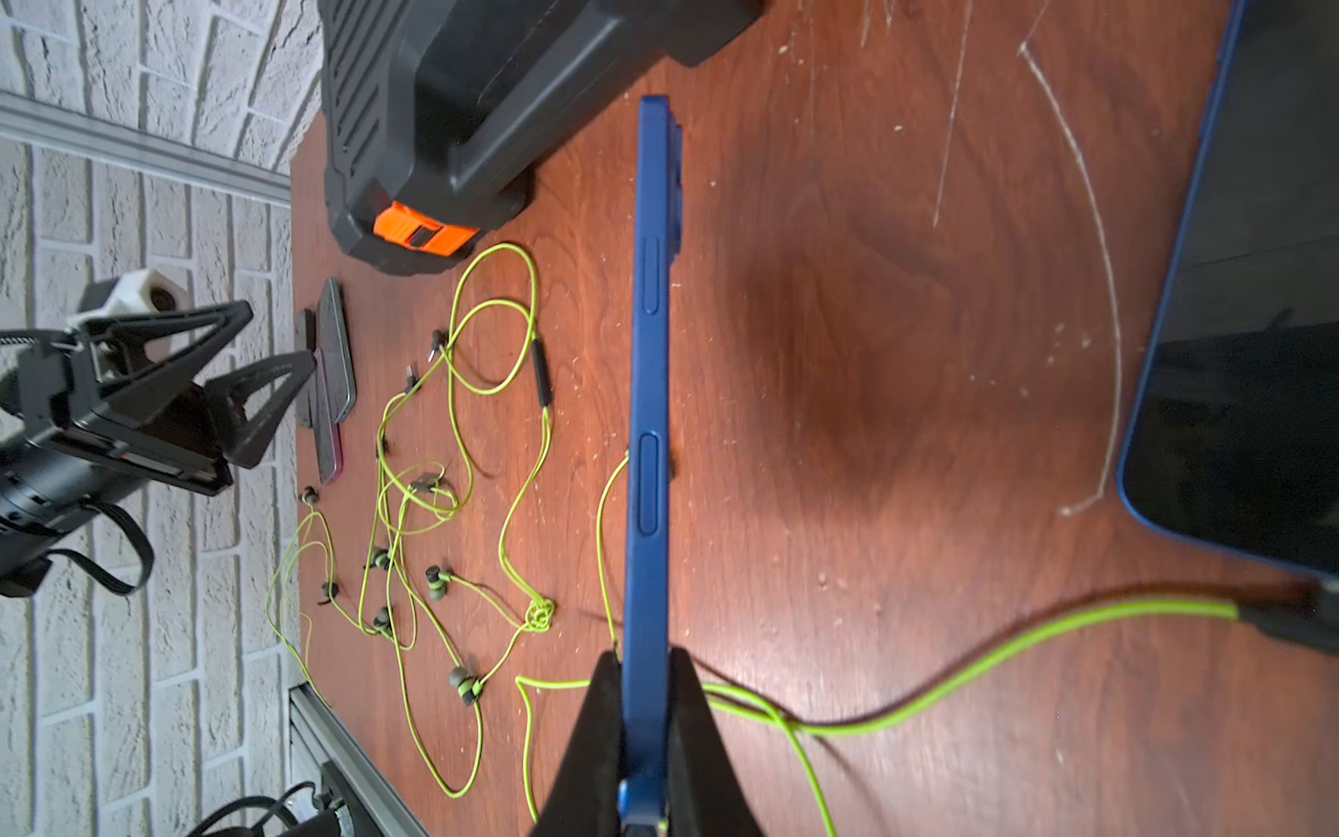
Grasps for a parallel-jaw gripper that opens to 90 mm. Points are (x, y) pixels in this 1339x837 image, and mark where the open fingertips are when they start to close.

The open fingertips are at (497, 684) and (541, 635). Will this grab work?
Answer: No

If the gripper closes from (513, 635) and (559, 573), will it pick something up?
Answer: Yes

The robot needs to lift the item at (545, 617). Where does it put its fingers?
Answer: [[512, 658], [570, 567]]

